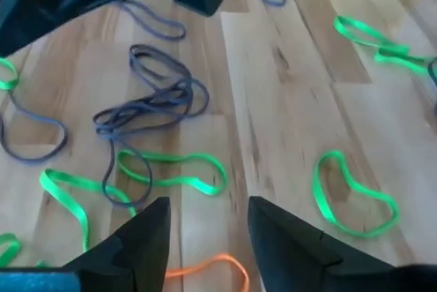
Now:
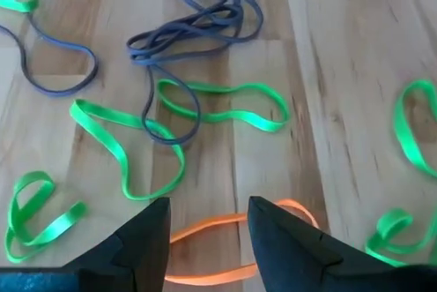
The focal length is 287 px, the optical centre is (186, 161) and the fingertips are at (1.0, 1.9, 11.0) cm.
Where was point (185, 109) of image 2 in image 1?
[140, 176]
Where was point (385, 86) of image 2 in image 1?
[307, 154]
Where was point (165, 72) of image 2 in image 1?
[124, 144]
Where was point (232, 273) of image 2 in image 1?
out of view
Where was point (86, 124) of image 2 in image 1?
[52, 190]
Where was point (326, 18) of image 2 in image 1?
[261, 97]
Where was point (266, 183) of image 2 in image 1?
[208, 240]
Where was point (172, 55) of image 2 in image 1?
[131, 129]
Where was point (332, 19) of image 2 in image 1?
[266, 98]
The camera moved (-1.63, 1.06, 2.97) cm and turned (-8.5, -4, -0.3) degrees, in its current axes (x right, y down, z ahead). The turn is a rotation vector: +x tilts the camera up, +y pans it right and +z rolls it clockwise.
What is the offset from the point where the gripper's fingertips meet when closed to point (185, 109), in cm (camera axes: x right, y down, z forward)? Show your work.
Match in image 1: (140, 176)
Lens distortion: small
Corrected for the turn = (140, 176) rotated by (8.5, 4, 0.3) degrees = (160, 133)
Disparity in x = 160 - 185 = -25 px
Pixels from centre = 160 - 186 = -26 px
Depth = (focal length * move right - pixels from centre * move ahead) / disparity = (287 * (-1.63) - (-26) * 2.97) / (-25) = (-467.81 - (-77.22)) / (-25) = -390.59 / (-25) = 15.6 cm
Right of the camera = (x - centre x) * depth / focal length = (185 - 186) * 15.6 / 287 = -0.1 cm
Down from the camera = (y - centre y) * depth / focal length = (109 - 161) * 15.6 / 287 = -2.8 cm
From the fingertips = (right, down, depth) - fingertips = (-0.1, -2.8, 15.6) - (1.0, 1.9, 11.0) = (-1.1, -4.7, 4.6) cm
Between the fingers? no
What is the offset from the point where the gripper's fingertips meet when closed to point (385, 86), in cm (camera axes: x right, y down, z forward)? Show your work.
Match in image 1: (307, 154)
Lens distortion: small
Corrected for the turn = (307, 154) rotated by (8.5, 4, 0.3) degrees = (334, 111)
Disparity in x = 334 - 385 = -51 px
Pixels from centre = 334 - 186 = 148 px
Depth = (focal length * move right - pixels from centre * move ahead) / disparity = (287 * (-1.63) - 148 * 2.97) / (-51) = (-467.81 - 439.56) / (-51) = -907.37 / (-51) = 17.8 cm
Right of the camera ≈ 12.5 cm
Down from the camera ≈ -4.7 cm
From the fingertips = (right, down, depth) - fingertips = (12.5, -4.7, 17.8) - (1.0, 1.9, 11.0) = (11.5, -6.6, 6.8) cm
Between the fingers? no
